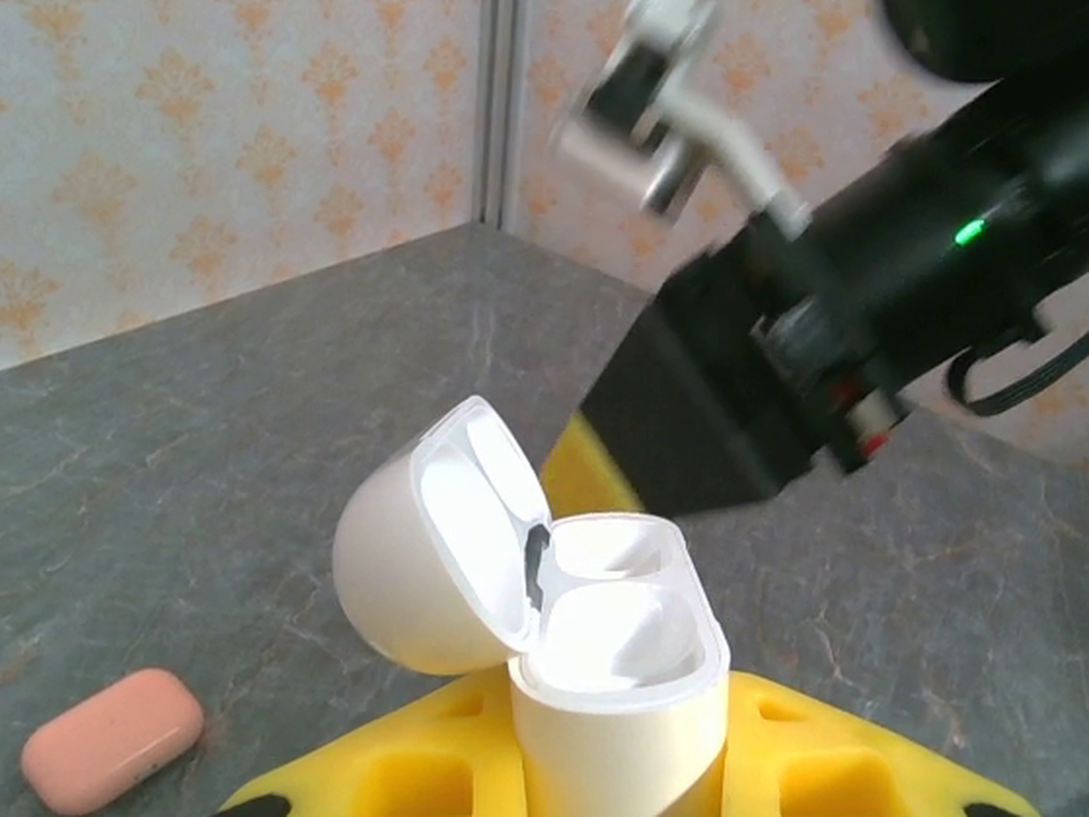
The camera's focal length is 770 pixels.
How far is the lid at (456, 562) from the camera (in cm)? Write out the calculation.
Actual size ≈ 2.0 cm
Edges: (386, 464), (520, 651)
Apparent size = √((520 − 386)² + (651 − 464)²) = 230 px
Distance from the camera = focal length × actual size ÷ apparent size = 770 × 2.0 ÷ 230 = 6.7 cm
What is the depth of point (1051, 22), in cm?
16.4
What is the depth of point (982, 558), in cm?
51.5
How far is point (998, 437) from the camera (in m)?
0.70
